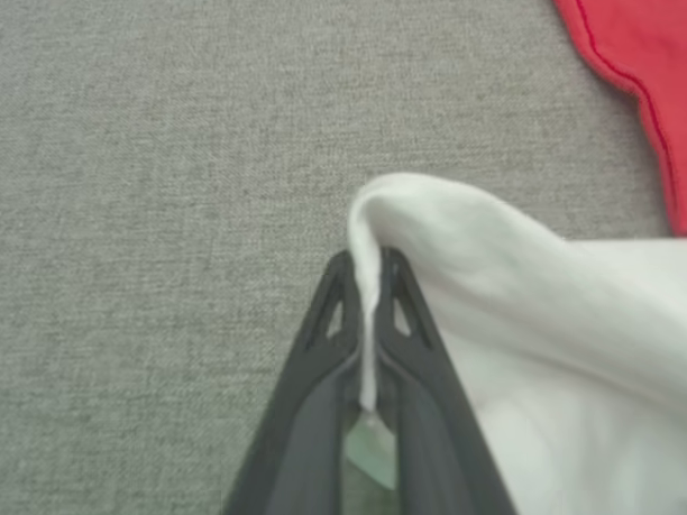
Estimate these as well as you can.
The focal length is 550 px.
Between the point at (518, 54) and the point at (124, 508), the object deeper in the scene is the point at (518, 54).
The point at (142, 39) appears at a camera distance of 179 millimetres.
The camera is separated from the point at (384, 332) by 81 millimetres.
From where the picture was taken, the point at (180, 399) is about 114 millimetres away.
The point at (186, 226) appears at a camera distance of 136 millimetres.
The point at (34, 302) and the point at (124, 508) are 54 millimetres apart.
